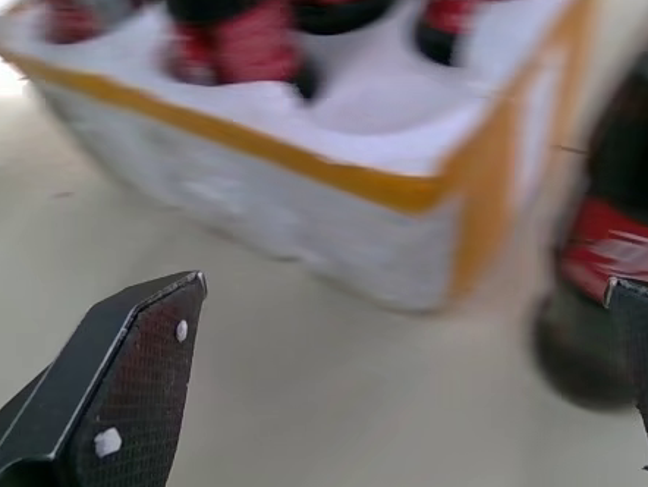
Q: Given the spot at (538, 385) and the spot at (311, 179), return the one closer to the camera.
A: The spot at (311, 179) is in front.
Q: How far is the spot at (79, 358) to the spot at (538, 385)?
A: That's roughly 20.3 cm.
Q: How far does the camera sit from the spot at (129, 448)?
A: Estimated at 6.8 cm.
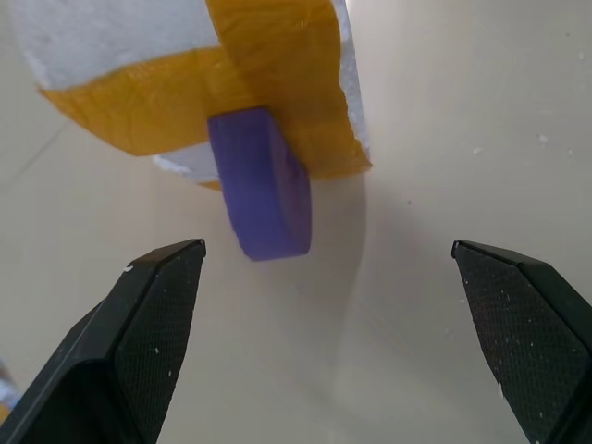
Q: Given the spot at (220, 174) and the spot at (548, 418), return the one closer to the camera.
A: The spot at (548, 418) is in front.
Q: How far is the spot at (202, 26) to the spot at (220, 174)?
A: That's roughly 4.5 cm.
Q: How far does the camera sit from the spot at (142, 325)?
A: Estimated at 6.5 cm.
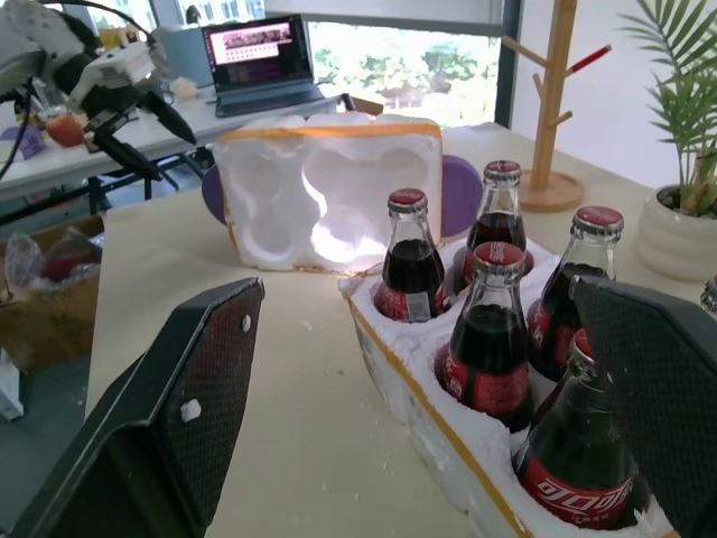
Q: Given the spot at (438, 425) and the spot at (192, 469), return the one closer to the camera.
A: The spot at (192, 469) is in front.
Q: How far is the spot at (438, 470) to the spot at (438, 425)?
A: That's roughly 5.9 cm.
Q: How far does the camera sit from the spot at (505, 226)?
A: Estimated at 33.3 cm.
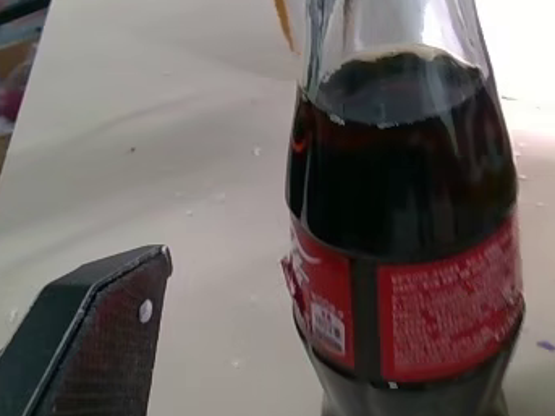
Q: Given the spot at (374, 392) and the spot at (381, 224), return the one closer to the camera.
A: The spot at (381, 224) is in front.
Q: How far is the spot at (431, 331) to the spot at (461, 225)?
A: That's roughly 2.5 cm.
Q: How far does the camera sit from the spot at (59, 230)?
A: Estimated at 33.6 cm.
